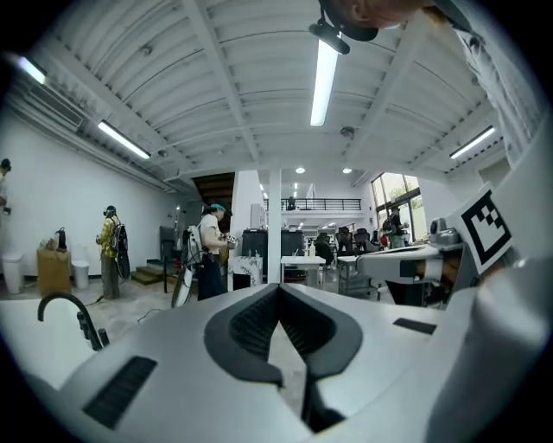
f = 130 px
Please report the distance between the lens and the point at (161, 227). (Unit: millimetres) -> The camera is 3138 millimetres from the point at (161, 227).
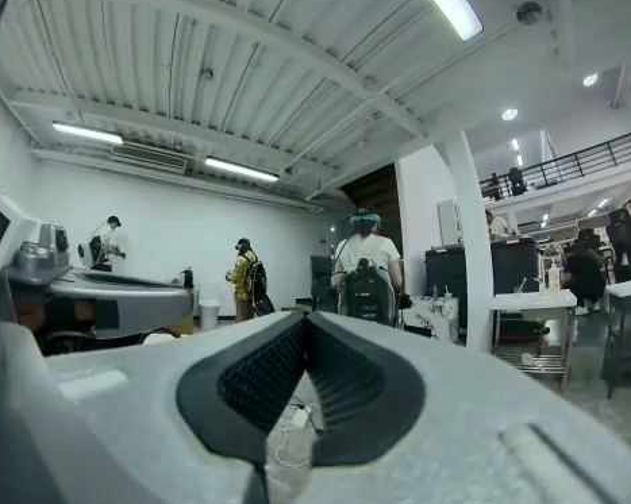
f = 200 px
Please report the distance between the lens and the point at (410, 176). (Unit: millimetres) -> The camera is 2676 millimetres from the point at (410, 176).
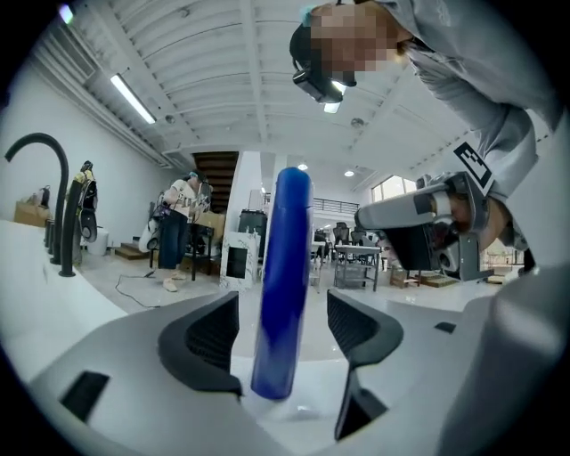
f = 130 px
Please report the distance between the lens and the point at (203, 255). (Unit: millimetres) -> The camera is 2015 millimetres from the point at (203, 255).
